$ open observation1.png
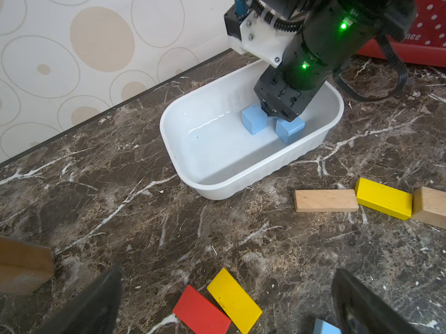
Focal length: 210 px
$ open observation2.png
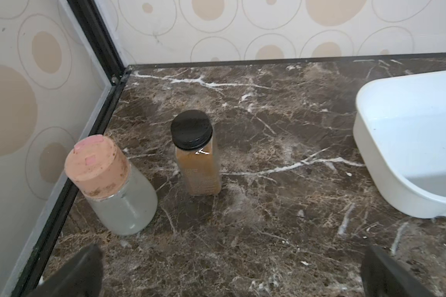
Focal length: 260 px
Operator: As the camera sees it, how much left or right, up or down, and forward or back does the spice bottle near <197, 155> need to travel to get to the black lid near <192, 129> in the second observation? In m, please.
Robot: left 0.004 m / up 0.025 m / back 0.005 m
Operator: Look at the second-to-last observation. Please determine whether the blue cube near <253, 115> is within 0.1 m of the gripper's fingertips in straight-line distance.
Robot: no
